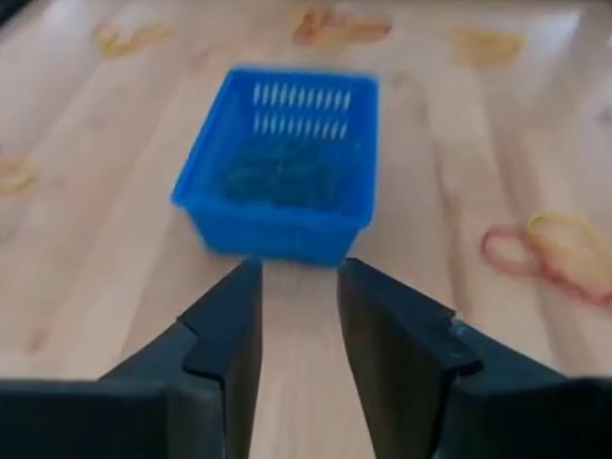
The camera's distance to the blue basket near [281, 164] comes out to 13.9 inches.
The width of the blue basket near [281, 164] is 4.4 inches.
